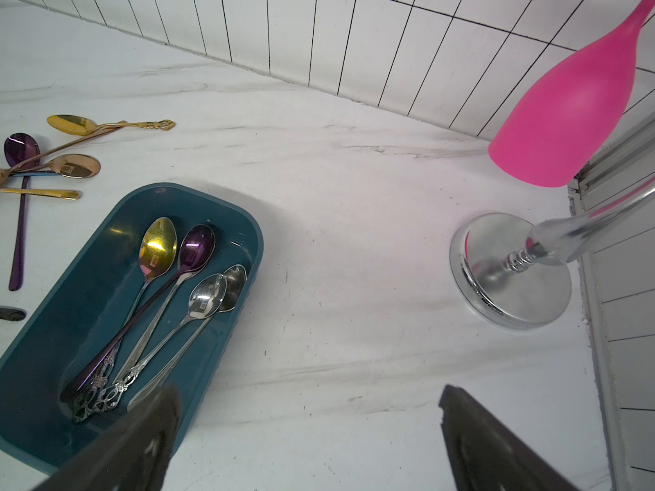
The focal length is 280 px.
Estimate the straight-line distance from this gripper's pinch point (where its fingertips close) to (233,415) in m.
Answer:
0.226

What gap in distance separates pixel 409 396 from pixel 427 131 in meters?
0.388

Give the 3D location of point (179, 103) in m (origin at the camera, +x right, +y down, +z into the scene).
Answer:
(-0.244, -0.218, 0.435)

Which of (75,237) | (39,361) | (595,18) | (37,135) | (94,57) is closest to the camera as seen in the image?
(39,361)

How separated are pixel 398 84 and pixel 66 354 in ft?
1.837

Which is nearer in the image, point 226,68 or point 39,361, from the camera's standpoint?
point 39,361

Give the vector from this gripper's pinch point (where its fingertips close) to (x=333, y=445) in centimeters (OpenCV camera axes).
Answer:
(1.1, 13.5, 18.0)

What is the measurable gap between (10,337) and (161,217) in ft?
0.621

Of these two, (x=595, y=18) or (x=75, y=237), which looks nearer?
(x=75, y=237)

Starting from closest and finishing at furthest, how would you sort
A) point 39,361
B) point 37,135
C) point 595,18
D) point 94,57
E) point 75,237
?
point 39,361 < point 75,237 < point 595,18 < point 37,135 < point 94,57

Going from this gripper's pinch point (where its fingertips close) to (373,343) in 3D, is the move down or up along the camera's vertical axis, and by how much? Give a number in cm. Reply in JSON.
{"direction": "down", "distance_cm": 5.5}

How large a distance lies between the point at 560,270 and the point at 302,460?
1.243 feet

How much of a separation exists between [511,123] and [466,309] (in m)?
0.201

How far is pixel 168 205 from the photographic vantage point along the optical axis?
0.311 metres

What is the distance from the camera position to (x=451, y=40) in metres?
0.404

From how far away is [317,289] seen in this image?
34.0 cm

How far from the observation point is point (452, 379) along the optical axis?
319 millimetres

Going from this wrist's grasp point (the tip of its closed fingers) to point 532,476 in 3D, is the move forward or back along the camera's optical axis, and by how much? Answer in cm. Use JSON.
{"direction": "back", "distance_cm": 3.0}

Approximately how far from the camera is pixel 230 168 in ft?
1.299

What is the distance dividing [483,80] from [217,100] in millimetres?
419

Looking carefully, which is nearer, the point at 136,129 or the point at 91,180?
the point at 91,180

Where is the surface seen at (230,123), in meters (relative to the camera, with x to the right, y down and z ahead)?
(-0.157, -0.183, 0.432)

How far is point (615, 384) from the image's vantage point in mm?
388

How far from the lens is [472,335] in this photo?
345 millimetres

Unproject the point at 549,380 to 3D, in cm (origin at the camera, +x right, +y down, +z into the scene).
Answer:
(25.5, 14.5, 33.6)

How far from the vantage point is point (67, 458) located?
0.698 ft

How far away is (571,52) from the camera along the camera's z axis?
37.5 cm
